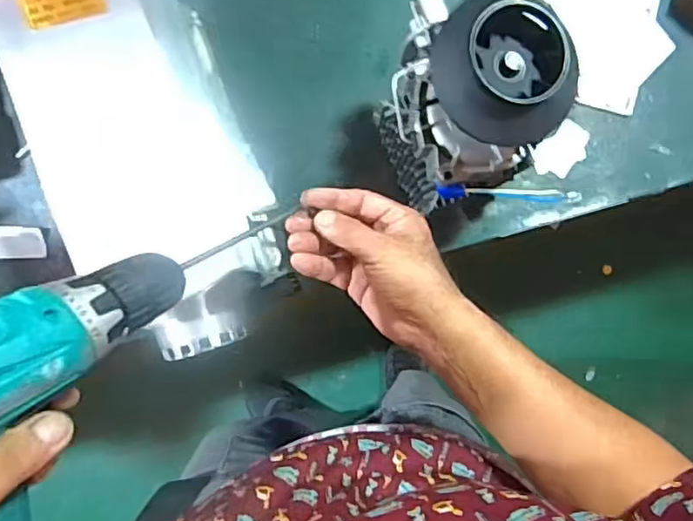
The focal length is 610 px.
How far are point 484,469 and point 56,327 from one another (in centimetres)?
31.6

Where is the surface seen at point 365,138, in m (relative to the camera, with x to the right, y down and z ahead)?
(0.031, -0.143, 0.747)

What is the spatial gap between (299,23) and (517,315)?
0.954m

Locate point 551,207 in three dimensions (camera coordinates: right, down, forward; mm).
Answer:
(258, -64, 723)

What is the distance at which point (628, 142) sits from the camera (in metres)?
0.713

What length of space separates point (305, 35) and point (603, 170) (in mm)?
393

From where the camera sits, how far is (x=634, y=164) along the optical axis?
28.09 inches

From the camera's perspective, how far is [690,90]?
699mm

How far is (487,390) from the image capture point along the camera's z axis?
0.436 metres

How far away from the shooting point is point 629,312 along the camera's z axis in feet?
4.414

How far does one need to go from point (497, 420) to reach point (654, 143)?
0.470 m

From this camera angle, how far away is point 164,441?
1557 millimetres

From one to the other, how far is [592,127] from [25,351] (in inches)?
24.99

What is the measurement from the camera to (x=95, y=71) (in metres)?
0.571

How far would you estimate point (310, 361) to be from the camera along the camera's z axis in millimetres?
1519

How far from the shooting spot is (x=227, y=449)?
2.656 feet

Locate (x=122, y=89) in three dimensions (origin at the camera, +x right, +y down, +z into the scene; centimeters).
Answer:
(-17.9, -14.2, 57.6)
